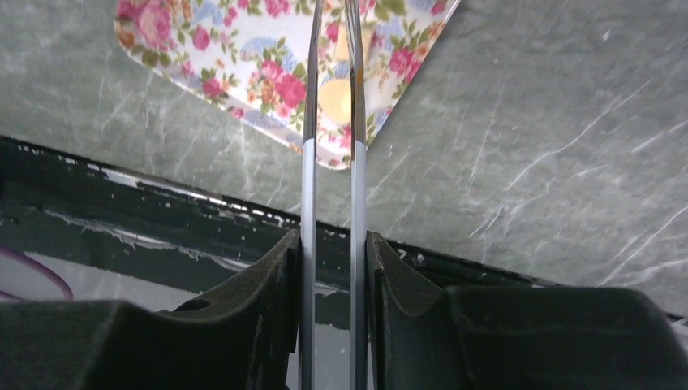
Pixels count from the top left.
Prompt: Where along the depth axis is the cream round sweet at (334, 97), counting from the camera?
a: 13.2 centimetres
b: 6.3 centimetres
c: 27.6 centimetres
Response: c: 27.6 centimetres

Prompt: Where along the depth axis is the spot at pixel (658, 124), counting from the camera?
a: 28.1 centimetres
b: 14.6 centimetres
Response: a: 28.1 centimetres

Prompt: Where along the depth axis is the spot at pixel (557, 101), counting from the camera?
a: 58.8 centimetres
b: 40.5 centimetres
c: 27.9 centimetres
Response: c: 27.9 centimetres

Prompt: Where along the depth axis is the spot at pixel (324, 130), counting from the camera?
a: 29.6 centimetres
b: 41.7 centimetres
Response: a: 29.6 centimetres

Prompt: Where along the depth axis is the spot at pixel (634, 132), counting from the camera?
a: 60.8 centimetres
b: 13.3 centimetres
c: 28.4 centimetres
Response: c: 28.4 centimetres

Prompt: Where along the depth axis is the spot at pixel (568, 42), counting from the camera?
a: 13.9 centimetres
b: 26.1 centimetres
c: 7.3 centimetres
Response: b: 26.1 centimetres

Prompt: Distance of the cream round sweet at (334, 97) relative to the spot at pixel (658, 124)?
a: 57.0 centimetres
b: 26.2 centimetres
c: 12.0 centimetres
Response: b: 26.2 centimetres

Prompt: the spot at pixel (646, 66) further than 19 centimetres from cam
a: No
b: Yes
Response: b: Yes

